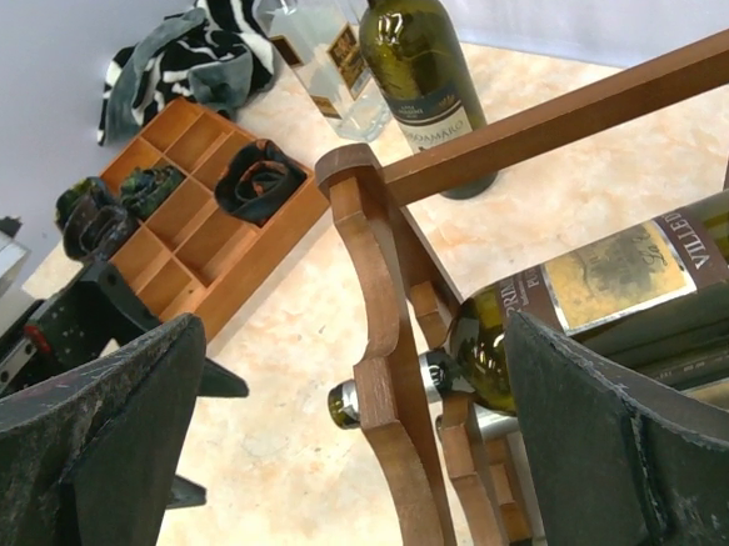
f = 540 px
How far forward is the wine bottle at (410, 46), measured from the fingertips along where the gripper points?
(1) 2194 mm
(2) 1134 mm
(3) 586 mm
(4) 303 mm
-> (4)
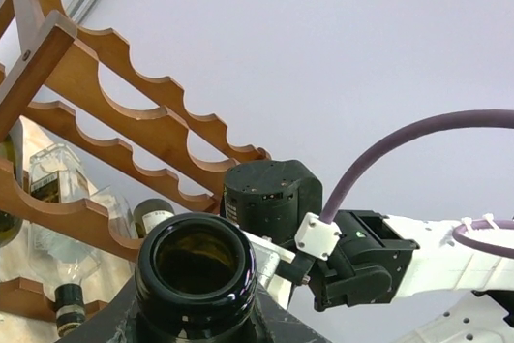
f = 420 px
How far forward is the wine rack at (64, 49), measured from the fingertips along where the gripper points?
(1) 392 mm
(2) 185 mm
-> (2)
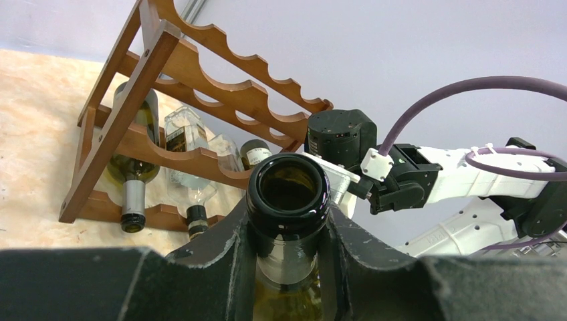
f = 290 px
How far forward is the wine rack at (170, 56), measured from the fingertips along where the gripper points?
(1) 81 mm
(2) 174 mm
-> (2)
